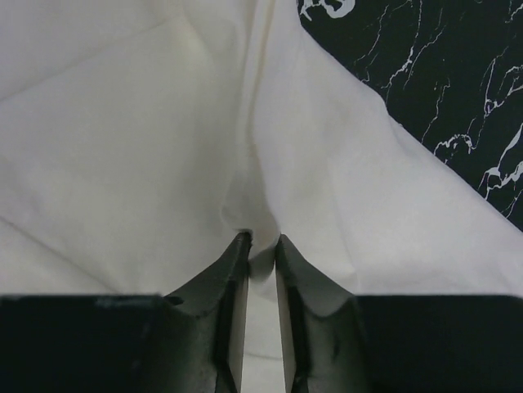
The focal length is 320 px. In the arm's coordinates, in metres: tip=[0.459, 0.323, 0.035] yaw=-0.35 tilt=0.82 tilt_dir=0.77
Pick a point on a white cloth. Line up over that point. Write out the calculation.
White cloth: at (167, 126)
Where the gripper would land: (260, 241)
Gap right in the image ≈ -0.038 m
Gap up in the image ≈ 0.052 m
Image right, in the arm's axes = (cos(yaw), sin(yaw)) = (cos(-0.35), sin(-0.35)) = (0.939, -0.343)
Image up, in the arm's axes = (-sin(yaw), cos(yaw)) = (0.343, 0.939)
Move = gap right * image right + gap up * image up = -0.038 * (0.939, -0.343) + 0.052 * (0.343, 0.939) = (-0.018, 0.062) m
Target = tip + move = (0.459, 0.323) + (-0.018, 0.062) = (0.441, 0.385) m
Distance to move = sqrt((-0.018)^2 + 0.062^2) = 0.065 m
Lined up before the move (within 0.02 m)? 0.065 >= 0.02, so no
